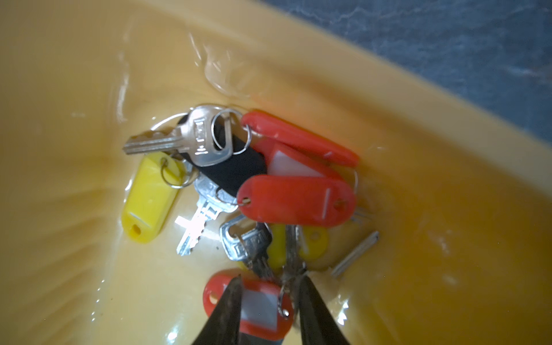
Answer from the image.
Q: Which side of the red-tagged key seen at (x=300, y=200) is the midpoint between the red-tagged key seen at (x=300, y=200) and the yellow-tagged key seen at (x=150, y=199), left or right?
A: left
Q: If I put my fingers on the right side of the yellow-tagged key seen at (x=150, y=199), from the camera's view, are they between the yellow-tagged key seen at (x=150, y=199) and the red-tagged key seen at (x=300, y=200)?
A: yes
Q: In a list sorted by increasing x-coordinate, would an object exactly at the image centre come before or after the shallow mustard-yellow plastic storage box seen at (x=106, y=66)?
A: after
